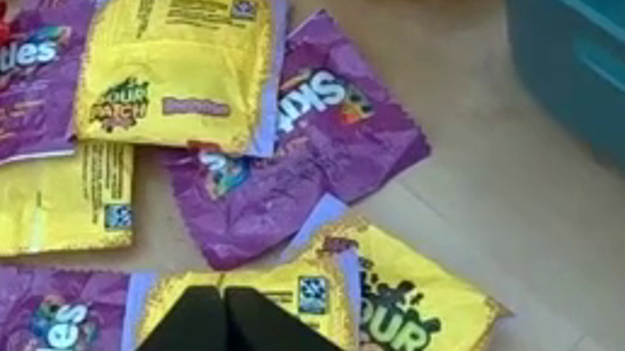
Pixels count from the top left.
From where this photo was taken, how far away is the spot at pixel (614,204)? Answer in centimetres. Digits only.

27.2

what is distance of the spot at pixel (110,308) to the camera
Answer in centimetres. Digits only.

26.5

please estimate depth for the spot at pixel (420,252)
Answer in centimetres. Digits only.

27.1

